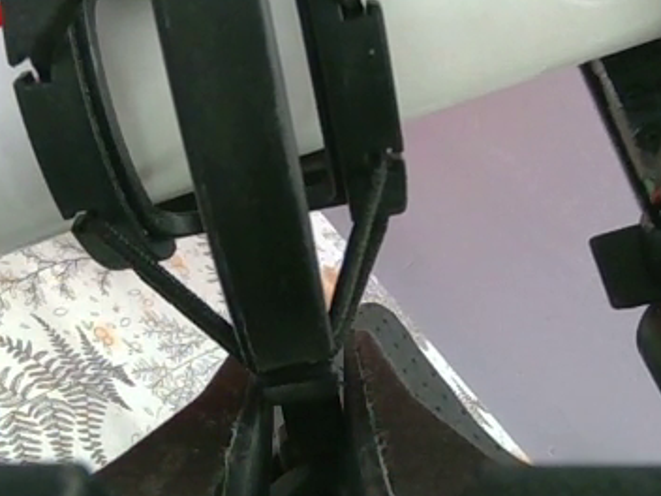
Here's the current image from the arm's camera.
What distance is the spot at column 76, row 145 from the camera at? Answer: 0.100 m
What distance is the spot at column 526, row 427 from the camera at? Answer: 0.823 m
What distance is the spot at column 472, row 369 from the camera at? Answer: 0.844 m
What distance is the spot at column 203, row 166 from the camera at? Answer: 0.086 m
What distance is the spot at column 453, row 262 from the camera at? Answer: 0.840 m
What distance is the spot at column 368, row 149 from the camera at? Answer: 0.100 m
